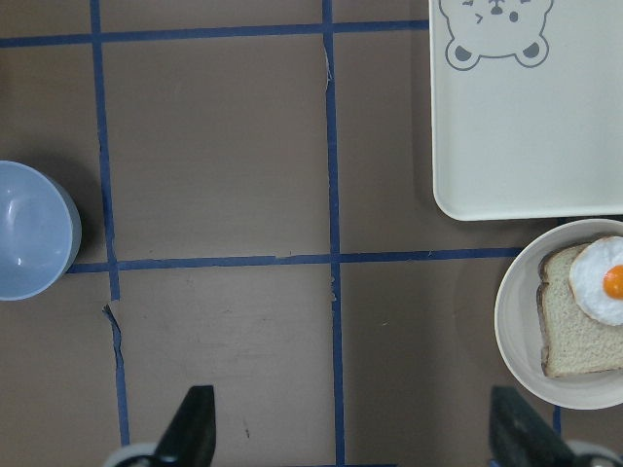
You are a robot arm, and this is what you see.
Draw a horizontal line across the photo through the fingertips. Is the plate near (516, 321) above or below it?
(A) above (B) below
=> A
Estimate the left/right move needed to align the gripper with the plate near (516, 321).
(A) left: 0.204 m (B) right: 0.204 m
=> B
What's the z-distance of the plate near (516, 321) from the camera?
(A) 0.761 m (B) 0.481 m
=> B
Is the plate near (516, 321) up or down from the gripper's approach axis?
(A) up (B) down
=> B
